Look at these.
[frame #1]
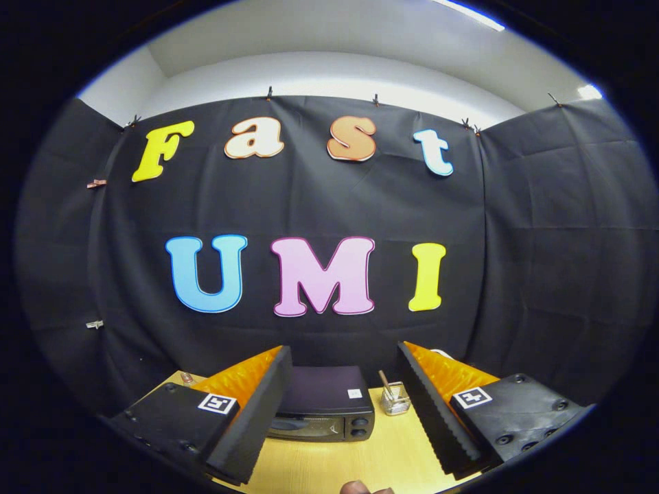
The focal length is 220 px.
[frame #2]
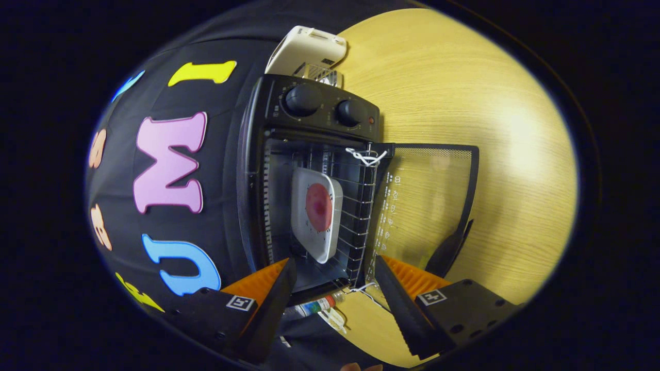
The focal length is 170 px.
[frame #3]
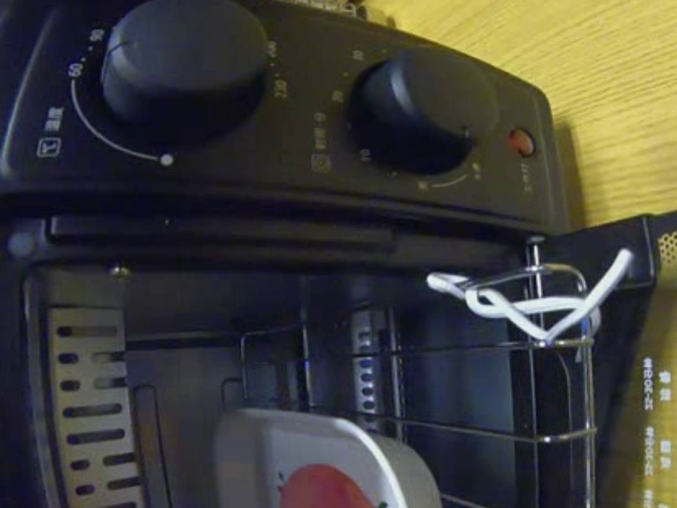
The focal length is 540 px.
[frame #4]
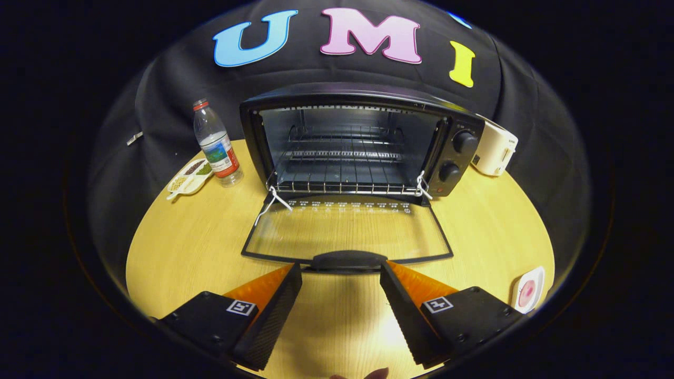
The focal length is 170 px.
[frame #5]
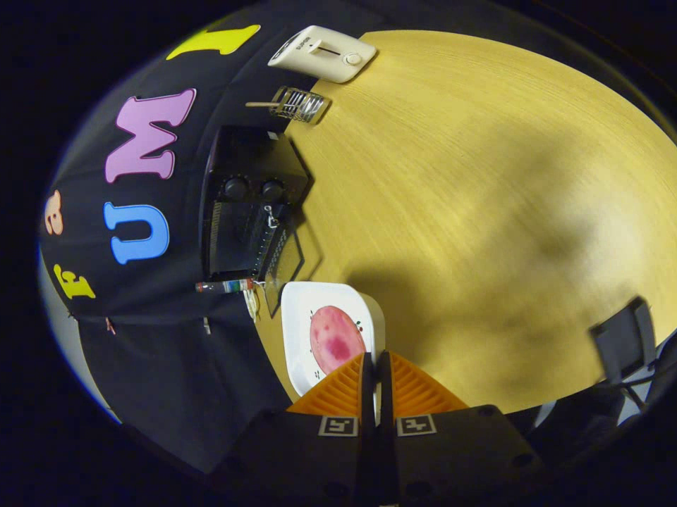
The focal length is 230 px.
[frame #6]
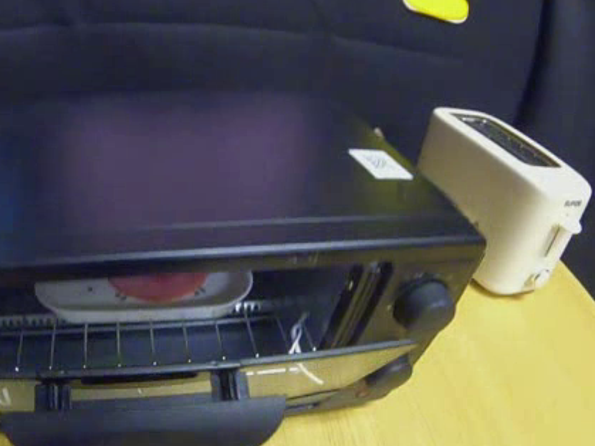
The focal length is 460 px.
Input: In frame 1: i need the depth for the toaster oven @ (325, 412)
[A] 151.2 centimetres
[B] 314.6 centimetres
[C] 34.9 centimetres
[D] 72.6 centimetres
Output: [C]
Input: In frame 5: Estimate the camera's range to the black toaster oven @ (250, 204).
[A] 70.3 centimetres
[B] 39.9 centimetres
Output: [B]
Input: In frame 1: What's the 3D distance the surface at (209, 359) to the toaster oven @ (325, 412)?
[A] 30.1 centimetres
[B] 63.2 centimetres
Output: [B]
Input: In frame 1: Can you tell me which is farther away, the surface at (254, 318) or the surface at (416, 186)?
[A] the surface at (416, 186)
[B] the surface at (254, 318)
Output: [A]
